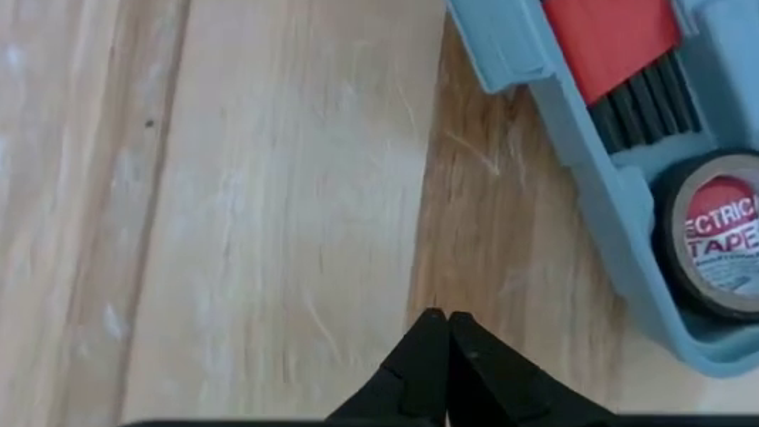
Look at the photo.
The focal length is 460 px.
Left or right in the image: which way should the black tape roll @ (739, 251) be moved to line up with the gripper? Left.
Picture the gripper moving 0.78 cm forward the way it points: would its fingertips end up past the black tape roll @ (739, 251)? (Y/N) N.
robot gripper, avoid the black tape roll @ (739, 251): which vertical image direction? Down.
